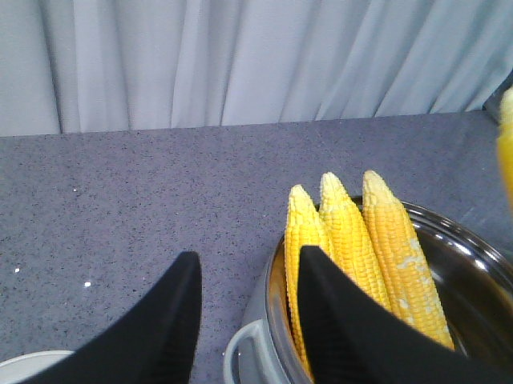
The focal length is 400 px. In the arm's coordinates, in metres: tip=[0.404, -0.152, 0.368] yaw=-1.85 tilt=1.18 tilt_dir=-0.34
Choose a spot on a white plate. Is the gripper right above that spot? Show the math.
White plate: at (18, 368)
Spot straight below the gripper: below the image
Error right in the image ~ -0.143 m
Error up in the image ~ 0.060 m
Image right, in the arm's axes = (cos(yaw), sin(yaw)) = (cos(-1.85), sin(-1.85)) = (-0.276, -0.961)
Image up, in the arm's axes = (-sin(yaw), cos(yaw)) = (0.961, -0.276)
Move = error right * image right + error up * image up = -0.143 * (-0.276, -0.961) + 0.060 * (0.961, -0.276) = (0.097, 0.121) m
Goal = tip + move = (0.404, -0.152) + (0.097, 0.121) = (0.501, -0.031) m
Length of the move = sqrt(0.097**2 + 0.121**2) = 0.155 m
Lined up (within 0.02 m)? 0.155 >= 0.02, so no
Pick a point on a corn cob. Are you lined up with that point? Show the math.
Corn cob: at (415, 303)
Spot straight below the gripper: below the image
Error right in the image ~ 0.173 m
Error up in the image ~ 0.098 m
Image right, in the arm's axes = (cos(yaw), sin(yaw)) = (cos(-1.85), sin(-1.85)) = (-0.276, -0.961)
Image up, in the arm's axes = (-sin(yaw), cos(yaw)) = (0.961, -0.276)
Move = error right * image right + error up * image up = 0.173 * (-0.276, -0.961) + 0.098 * (0.961, -0.276) = (0.046, -0.193) m
Goal = tip + move = (0.404, -0.152) + (0.046, -0.193) = (0.450, -0.345) m
Length of the move = sqrt(0.046**2 + (-0.193)**2) = 0.198 m
Lined up (within 0.02 m)? 0.198 >= 0.02, so no
